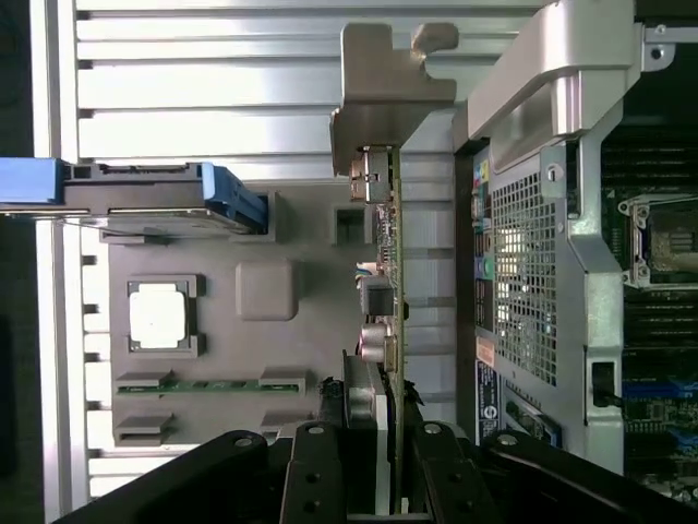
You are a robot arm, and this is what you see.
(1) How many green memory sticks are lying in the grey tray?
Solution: There is one green memory stick in the grey tray.
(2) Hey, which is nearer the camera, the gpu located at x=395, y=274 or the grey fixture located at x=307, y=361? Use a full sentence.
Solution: For the gpu located at x=395, y=274 versus the grey fixture located at x=307, y=361, closer to the camera is the gpu.
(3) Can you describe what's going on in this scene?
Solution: A black gripper is holding a circuit board upright by one edge, with a bent metal bracket at the board's far end. Below it is a grey holder with computer parts set on a ribbed silvery surface. To the right is the metal edge of an open computer chassis with electronics inside.
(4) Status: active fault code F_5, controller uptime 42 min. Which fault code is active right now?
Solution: The active fault code is F_5.
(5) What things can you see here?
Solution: I can see a circuit board with a metal bracket held in a black gripper, a grey tray holding a processor chip and a green memory stick, a drive with blue ends, and part of an open computer chassis.
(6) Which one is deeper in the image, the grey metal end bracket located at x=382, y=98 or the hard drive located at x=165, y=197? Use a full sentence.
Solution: Of the hard drive located at x=165, y=197 and the grey metal end bracket located at x=382, y=98, the more distant from the viewpoint is the hard drive.
